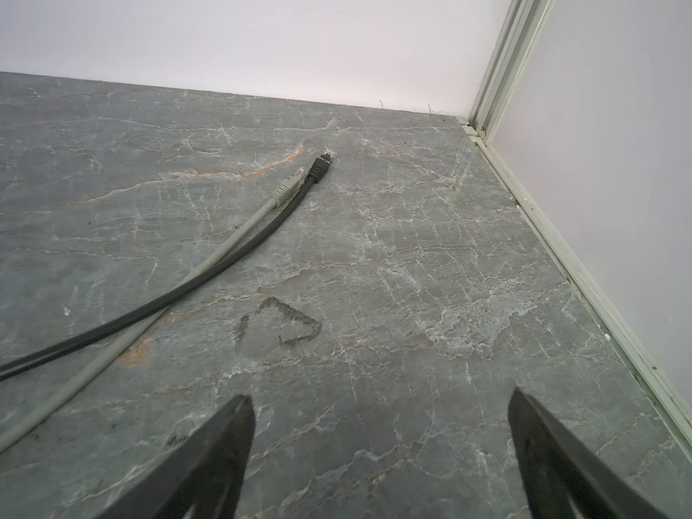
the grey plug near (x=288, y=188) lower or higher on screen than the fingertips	higher
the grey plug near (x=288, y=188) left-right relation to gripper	left
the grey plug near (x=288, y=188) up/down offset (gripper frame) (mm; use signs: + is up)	+10
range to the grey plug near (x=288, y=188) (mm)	252
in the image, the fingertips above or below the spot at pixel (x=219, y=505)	above
